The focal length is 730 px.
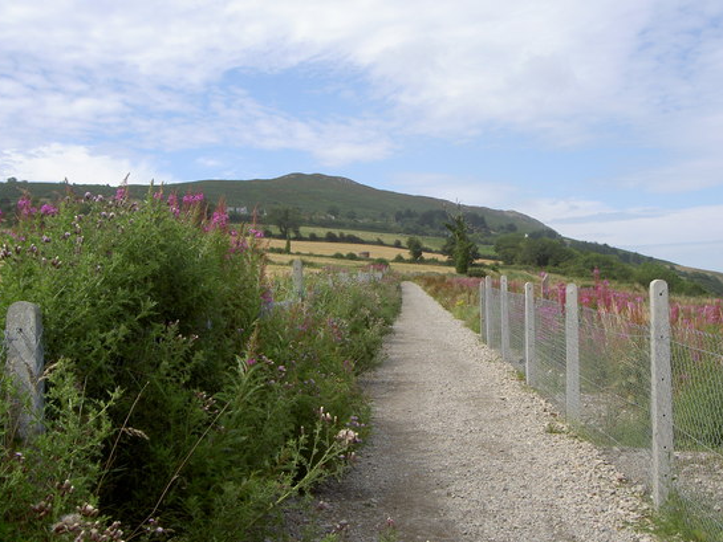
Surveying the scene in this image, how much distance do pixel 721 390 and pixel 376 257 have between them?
67.7 metres

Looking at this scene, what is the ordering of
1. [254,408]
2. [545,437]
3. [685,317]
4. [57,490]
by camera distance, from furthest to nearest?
[685,317]
[545,437]
[254,408]
[57,490]

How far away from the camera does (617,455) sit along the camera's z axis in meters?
6.44

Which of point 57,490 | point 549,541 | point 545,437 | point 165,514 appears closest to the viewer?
point 57,490

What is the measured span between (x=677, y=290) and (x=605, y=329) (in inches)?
474

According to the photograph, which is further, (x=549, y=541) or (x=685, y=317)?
(x=685, y=317)

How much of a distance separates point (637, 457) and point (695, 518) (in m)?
1.33

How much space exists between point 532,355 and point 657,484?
5.35 meters

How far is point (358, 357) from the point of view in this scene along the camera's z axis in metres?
11.8

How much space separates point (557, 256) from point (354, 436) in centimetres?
4161

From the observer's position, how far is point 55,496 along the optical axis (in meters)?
2.54

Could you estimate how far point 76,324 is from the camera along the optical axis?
3450mm

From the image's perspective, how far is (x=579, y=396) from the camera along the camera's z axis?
7.70 m

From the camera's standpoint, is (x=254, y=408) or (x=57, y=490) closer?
(x=57, y=490)

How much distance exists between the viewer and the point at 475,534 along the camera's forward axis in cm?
488

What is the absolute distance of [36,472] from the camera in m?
2.70

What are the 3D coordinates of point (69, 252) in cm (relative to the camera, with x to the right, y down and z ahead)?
(-145, -9, 369)

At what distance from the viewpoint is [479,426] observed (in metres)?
8.26

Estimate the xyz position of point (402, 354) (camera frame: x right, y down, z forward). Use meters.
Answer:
(0.85, 1.73, 15.10)

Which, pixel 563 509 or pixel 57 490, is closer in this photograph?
pixel 57 490

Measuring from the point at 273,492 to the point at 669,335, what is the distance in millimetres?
3279

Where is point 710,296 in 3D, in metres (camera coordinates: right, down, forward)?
(6.24, 0.45, 12.89)

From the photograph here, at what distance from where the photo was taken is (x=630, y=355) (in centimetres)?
621
